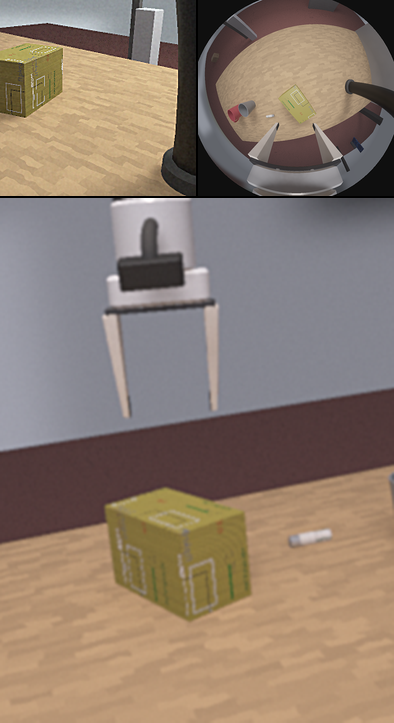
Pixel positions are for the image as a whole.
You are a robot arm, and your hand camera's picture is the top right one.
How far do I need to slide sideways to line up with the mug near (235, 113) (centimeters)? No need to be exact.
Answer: My estimate is 36 cm to the left.
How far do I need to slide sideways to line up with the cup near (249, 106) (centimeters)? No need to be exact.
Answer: My estimate is 23 cm to the left.
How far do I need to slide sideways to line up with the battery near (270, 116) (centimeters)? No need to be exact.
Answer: My estimate is 14 cm to the left.
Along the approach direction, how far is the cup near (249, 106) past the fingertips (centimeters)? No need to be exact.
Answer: 12 cm along the approach axis.
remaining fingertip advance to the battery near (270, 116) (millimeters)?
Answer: The battery near (270, 116) is 174 mm ahead.
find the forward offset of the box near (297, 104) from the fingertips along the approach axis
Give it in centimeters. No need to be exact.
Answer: 10 cm in the pointing direction.
